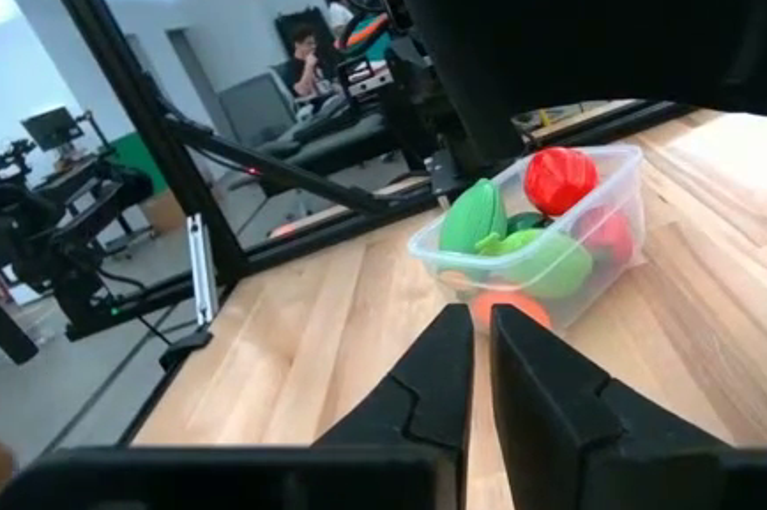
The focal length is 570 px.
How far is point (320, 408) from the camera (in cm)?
43.1
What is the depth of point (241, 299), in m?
0.735
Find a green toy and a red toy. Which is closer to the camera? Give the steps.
Green toy: at (552, 270), depth ≈ 37.4 cm
Red toy: at (561, 179), depth ≈ 44.3 cm
Comparison: 37.4 < 44.3
Closer: green toy
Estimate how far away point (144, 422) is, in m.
0.531
